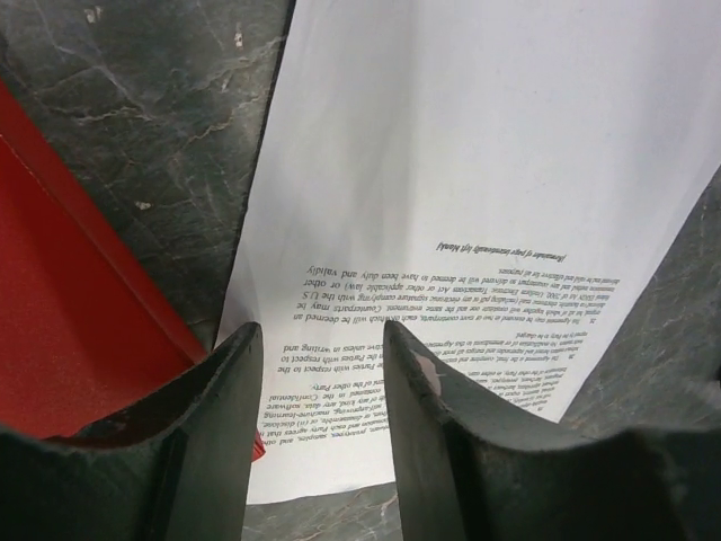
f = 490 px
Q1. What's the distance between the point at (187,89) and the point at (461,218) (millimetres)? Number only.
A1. 97

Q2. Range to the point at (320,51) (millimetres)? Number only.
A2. 118

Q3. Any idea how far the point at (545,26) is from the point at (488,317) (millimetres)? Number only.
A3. 107

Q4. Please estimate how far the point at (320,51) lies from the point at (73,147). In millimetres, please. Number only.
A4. 62

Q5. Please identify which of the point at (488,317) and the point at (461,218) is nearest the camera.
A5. point at (461,218)

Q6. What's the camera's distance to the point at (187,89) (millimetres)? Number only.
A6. 108

